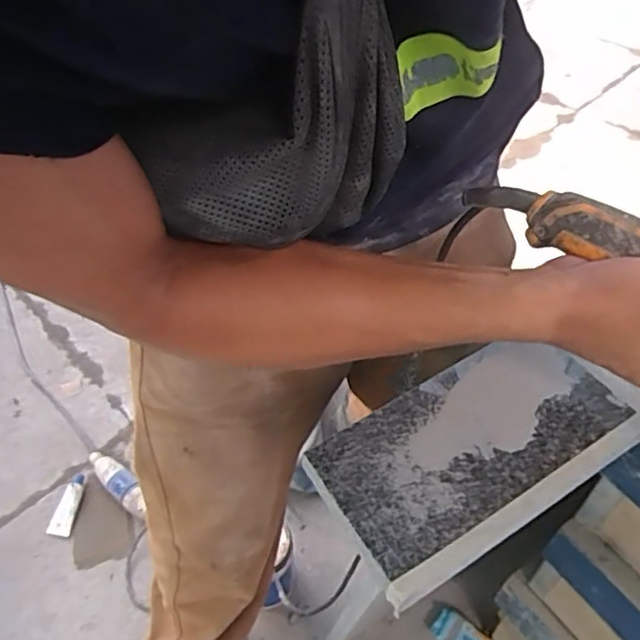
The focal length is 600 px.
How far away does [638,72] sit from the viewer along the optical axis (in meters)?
2.127

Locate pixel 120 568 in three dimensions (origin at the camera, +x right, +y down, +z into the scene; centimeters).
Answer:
(-34.7, 42.8, 105.0)

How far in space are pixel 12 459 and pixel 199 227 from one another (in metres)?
1.064

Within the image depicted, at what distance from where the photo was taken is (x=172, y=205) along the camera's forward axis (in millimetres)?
309

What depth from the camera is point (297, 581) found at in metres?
1.065

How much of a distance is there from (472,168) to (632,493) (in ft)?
1.026

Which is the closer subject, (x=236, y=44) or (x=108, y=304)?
(x=236, y=44)

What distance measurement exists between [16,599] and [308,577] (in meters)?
0.494

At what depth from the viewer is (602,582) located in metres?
0.629

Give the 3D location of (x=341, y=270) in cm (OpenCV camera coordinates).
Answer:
(1.2, -2.8, 33.8)

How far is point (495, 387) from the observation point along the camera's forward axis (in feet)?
1.322

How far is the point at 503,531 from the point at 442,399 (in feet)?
0.281

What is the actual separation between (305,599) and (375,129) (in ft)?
3.112

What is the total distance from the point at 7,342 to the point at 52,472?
1.136 ft

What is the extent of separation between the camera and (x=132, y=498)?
1075 mm

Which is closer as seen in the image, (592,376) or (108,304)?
(108,304)

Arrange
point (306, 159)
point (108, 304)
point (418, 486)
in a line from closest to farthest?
1. point (306, 159)
2. point (108, 304)
3. point (418, 486)

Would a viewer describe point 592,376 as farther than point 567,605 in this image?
No

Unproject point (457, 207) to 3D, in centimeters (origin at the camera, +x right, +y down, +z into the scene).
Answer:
(12.1, -10.0, 52.9)

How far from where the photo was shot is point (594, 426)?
15.13 inches

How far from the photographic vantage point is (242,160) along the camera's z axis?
0.909ft

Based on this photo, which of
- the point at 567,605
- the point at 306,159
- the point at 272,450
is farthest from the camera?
the point at 567,605

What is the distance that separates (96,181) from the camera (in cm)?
25.7
